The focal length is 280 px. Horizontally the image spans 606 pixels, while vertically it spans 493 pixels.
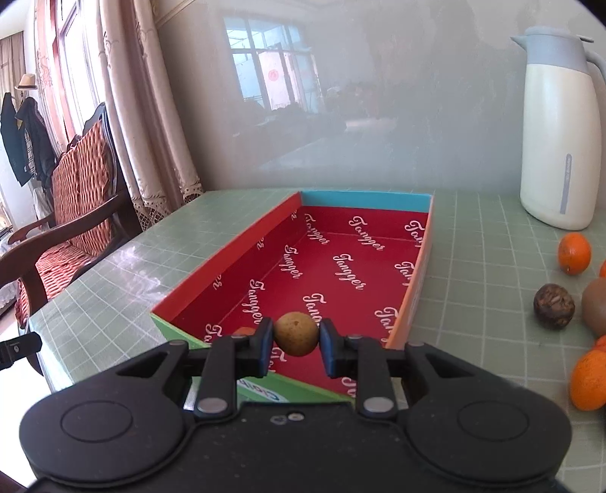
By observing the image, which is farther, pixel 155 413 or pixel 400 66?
pixel 400 66

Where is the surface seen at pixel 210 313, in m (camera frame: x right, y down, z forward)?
(-0.078, 0.049, 0.243)

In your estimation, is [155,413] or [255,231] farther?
[255,231]

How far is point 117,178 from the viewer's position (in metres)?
0.72

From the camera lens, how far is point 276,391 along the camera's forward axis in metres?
0.14

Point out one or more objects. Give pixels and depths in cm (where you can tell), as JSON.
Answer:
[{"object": "long red-lined cardboard box", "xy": [340, 265], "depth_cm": 29.3}, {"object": "green checked tablecloth", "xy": [472, 242], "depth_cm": 27.7}, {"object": "grey strip", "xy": [567, 182]}, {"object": "jug", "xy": [557, 133]}]

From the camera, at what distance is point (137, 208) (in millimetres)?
687

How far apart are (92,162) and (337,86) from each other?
2.887ft

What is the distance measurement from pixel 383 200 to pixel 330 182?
26.8cm

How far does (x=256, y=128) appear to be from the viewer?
56.9cm

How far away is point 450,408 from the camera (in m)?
0.05

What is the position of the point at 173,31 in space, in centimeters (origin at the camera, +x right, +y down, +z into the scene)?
(-33.0, -60.3, 51.6)

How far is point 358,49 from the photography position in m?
0.38

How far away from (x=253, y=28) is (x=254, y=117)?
0.680 feet

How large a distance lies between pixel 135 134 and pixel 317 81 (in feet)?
1.53

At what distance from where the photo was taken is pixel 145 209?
0.69 metres

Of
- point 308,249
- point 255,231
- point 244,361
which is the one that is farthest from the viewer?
point 308,249

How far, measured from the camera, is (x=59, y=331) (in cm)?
28.1
